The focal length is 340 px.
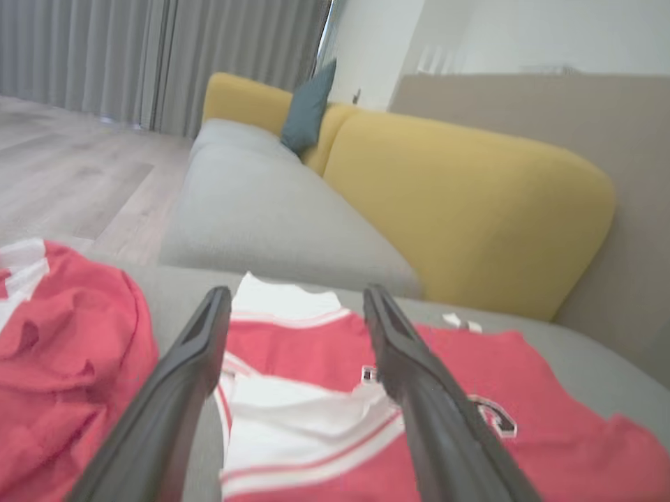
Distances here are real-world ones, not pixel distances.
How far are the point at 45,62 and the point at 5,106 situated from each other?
2.144 ft

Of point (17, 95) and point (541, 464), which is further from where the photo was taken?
point (17, 95)

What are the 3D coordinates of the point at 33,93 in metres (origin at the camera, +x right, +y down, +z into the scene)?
(-2.727, -1.446, 2.781)

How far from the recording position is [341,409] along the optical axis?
25.3cm

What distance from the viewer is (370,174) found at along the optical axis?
1.240m

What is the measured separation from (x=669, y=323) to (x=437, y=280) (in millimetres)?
435

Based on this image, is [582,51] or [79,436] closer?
[79,436]

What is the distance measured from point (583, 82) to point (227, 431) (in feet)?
3.802

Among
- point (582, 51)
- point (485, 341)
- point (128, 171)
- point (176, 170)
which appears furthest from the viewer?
point (176, 170)

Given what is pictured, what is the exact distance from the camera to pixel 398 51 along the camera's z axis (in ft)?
6.217

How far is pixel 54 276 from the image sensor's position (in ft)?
0.875

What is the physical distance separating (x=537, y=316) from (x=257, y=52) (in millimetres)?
3444

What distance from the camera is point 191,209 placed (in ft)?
2.332

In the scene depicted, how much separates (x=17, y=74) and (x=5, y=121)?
114.4cm

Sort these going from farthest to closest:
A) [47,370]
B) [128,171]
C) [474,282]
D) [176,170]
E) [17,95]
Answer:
[17,95], [176,170], [128,171], [474,282], [47,370]

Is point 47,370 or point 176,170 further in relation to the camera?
point 176,170

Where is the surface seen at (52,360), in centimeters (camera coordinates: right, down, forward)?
(-18.3, 7.1, 19.6)

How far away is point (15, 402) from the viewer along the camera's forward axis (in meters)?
0.174

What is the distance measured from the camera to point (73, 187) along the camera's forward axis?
1420 millimetres

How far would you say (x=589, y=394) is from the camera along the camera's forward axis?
18.00 inches

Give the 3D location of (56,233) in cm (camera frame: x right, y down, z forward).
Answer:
(-93.9, -6.1, 104.8)

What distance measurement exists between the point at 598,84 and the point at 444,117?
61.1 cm

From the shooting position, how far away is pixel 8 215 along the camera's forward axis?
3.421 ft
